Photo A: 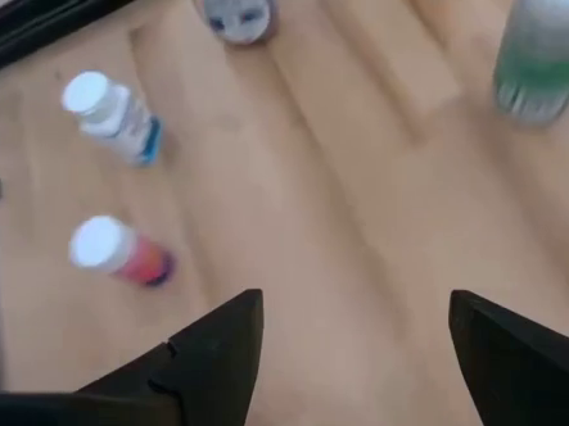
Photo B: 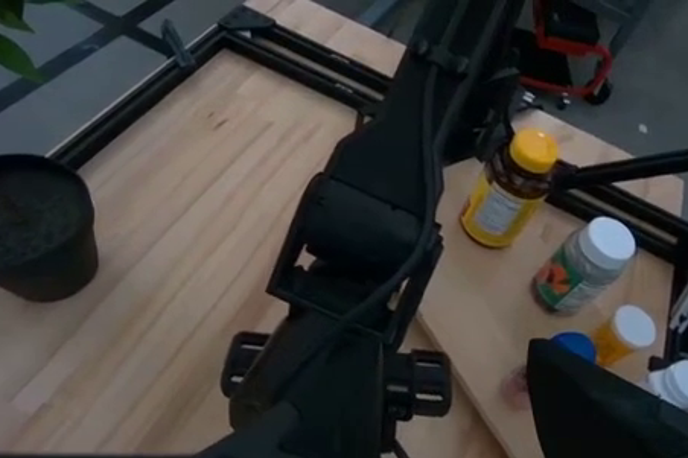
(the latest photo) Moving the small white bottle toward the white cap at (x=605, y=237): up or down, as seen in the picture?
up
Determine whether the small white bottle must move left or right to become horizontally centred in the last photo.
left
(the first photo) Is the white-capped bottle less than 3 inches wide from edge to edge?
yes
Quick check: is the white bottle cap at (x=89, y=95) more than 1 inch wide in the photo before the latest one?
yes
